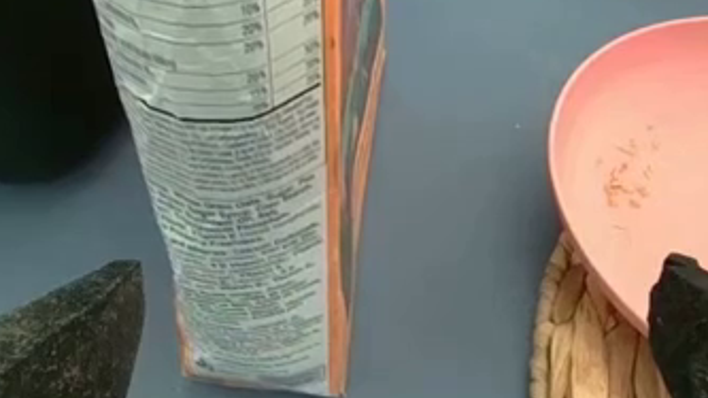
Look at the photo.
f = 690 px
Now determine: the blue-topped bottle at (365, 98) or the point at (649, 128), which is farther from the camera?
Can't see any blue-topped bottle
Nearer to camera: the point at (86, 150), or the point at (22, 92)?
The point at (22, 92)
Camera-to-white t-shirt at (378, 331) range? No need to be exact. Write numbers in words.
Not visible
